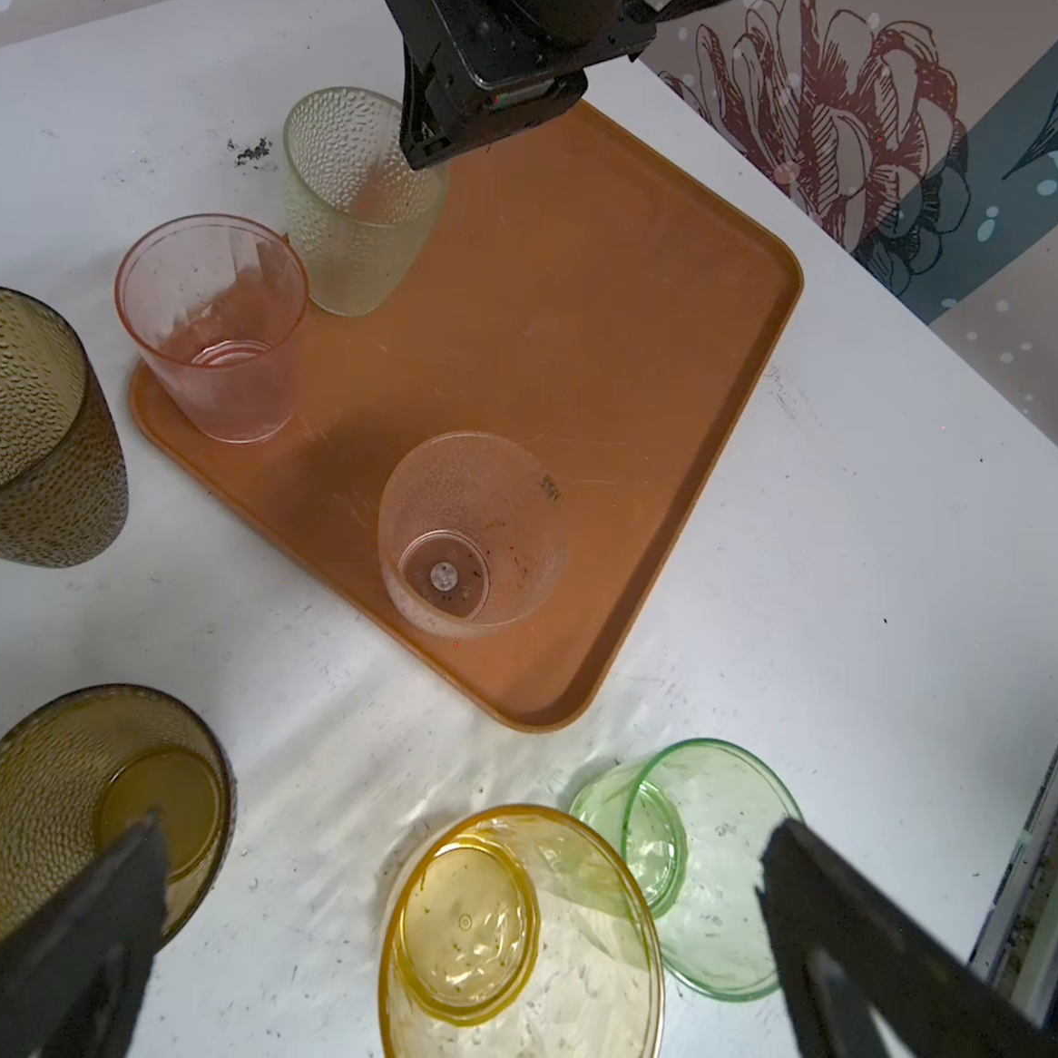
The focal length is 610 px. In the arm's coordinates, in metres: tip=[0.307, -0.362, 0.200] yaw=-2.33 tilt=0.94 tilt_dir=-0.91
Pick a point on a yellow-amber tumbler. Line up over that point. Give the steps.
Yellow-amber tumbler: at (519, 920)
Going straight down, the gripper lands at: (368, 835)
Error right in the picture ≈ 0.064 m
Error up in the picture ≈ -0.031 m
Picture right, in the arm's axes = (cos(yaw), sin(yaw)) = (cos(-2.33), sin(-2.33)) = (-0.688, -0.725)
Picture up, in the arm's axes = (-sin(yaw), cos(yaw)) = (0.725, -0.688)
Move = error right * picture right + error up * picture up = 0.064 * (-0.688, -0.725) + (-0.031) * (0.725, -0.688) = (-0.067, -0.025) m
Goal = tip + move = (0.307, -0.362) + (-0.067, -0.025) = (0.240, -0.387) m
Length of the move = sqrt((-0.067)^2 + (-0.025)^2) = 0.072 m
Lined up to begin with (within 0.02 m)? 0.072 >= 0.02, so no
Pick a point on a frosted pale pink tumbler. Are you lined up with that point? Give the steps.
Frosted pale pink tumbler: at (472, 534)
Going straight down, the gripper lands at: (368, 835)
Error right in the picture ≈ 0.043 m
Error up in the picture ≈ 0.125 m
Picture right, in the arm's axes = (cos(yaw), sin(yaw)) = (cos(-2.33), sin(-2.33)) = (-0.688, -0.725)
Picture up, in the arm's axes = (-sin(yaw), cos(yaw)) = (0.725, -0.688)
Move = error right * picture right + error up * picture up = 0.043 * (-0.688, -0.725) + 0.125 * (0.725, -0.688) = (0.061, -0.117) m
Goal = tip + move = (0.307, -0.362) + (0.061, -0.117) = (0.368, -0.479) m
Length of the move = sqrt(0.061^2 + (-0.117)^2) = 0.132 m
Lined up (within 0.02 m)? 0.132 >= 0.02, so no
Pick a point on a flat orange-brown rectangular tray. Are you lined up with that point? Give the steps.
Flat orange-brown rectangular tray: at (632, 347)
Going straight down, the gripper lands at: (368, 835)
Error right in the picture ≈ 0.148 m
Error up in the picture ≈ 0.254 m
Picture right, in the arm's axes = (cos(yaw), sin(yaw)) = (cos(-2.33), sin(-2.33)) = (-0.688, -0.725)
Picture up, in the arm's axes = (-sin(yaw), cos(yaw)) = (0.725, -0.688)
Move = error right * picture right + error up * picture up = 0.148 * (-0.688, -0.725) + 0.254 * (0.725, -0.688) = (0.082, -0.282) m
Goal = tip + move = (0.307, -0.362) + (0.082, -0.282) = (0.389, -0.644) m
Length of the move = sqrt(0.082^2 + (-0.282)^2) = 0.294 m
Lined up (within 0.02 m)? 0.294 >= 0.02, so no
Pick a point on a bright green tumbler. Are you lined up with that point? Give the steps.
Bright green tumbler: at (699, 875)
Going straight down, the gripper lands at: (368, 835)
Error right in the picture ≈ 0.140 m
Error up in the picture ≈ -0.016 m
Picture right, in the arm's axes = (cos(yaw), sin(yaw)) = (cos(-2.33), sin(-2.33)) = (-0.688, -0.725)
Picture up, in the arm's axes = (-sin(yaw), cos(yaw)) = (0.725, -0.688)
Move = error right * picture right + error up * picture up = 0.140 * (-0.688, -0.725) + (-0.016) * (0.725, -0.688) = (-0.108, -0.090) m
Goal = tip + move = (0.307, -0.362) + (-0.108, -0.090) = (0.199, -0.452) m
Length of the move = sqrt((-0.108)^2 + (-0.090)^2) = 0.141 m
Lined up (within 0.02 m)? 0.141 >= 0.02, so no
